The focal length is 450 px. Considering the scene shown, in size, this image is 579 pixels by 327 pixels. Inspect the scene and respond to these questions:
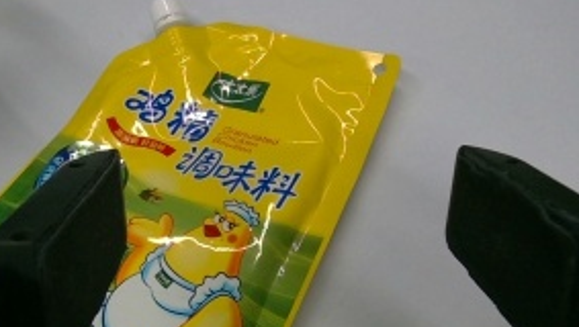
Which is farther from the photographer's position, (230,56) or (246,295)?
(230,56)

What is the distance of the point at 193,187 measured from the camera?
200mm

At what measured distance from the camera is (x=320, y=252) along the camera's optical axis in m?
0.187

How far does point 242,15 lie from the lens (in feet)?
0.880

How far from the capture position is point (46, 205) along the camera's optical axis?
0.219ft

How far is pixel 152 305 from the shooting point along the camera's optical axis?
167mm

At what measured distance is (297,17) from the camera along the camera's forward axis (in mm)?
264

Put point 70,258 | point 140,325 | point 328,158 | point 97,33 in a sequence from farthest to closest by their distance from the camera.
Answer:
point 97,33, point 328,158, point 140,325, point 70,258

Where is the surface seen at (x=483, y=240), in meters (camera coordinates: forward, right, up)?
(0.085, 0.035, -0.014)

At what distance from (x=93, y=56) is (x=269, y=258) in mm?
173

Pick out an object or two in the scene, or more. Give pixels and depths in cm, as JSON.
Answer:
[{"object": "pouch", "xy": [205, 182], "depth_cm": 20.2}]

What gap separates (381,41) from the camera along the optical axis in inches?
9.86

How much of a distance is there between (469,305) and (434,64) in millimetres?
122

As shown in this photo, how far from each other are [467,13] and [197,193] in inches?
7.14

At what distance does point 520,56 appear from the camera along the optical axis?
239mm

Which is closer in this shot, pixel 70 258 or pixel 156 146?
pixel 70 258

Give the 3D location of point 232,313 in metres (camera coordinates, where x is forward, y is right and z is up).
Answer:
(0.170, -0.022, -0.057)

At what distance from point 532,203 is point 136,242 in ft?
0.492
